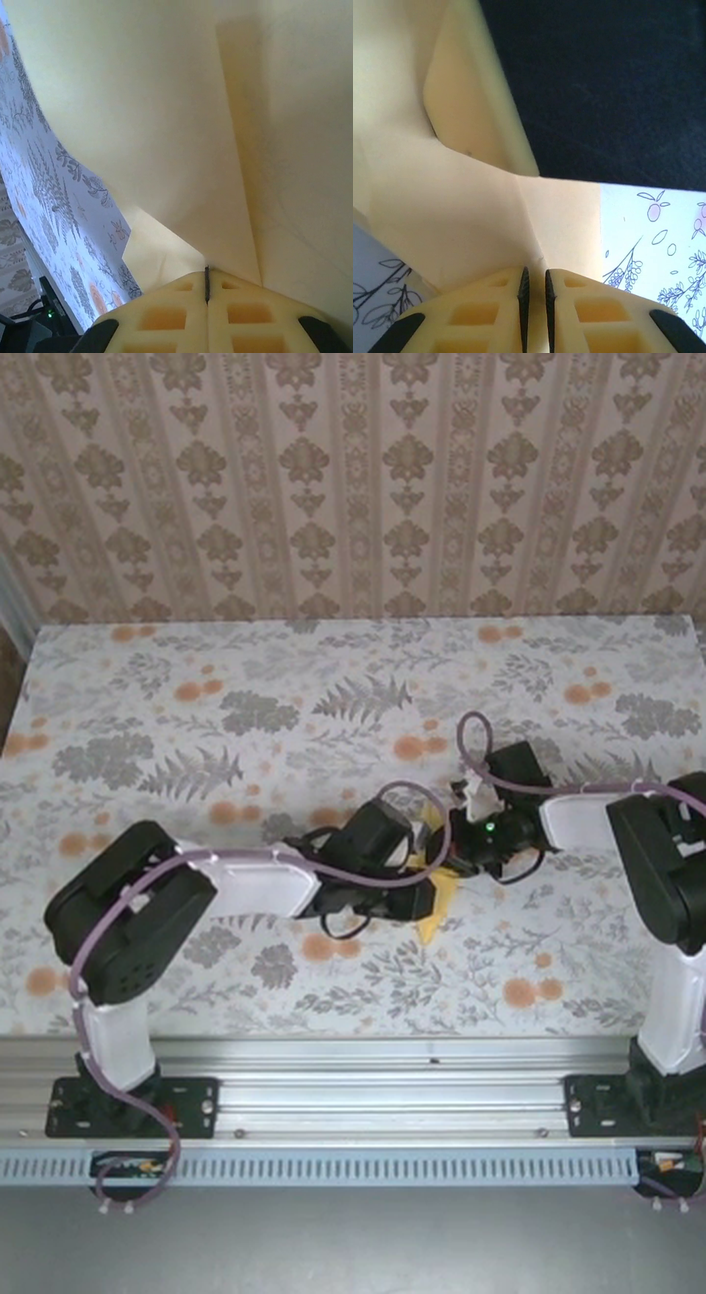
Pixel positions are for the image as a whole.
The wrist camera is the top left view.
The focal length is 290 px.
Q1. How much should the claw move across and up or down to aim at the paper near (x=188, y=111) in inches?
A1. left: 0.2, up: 2.2

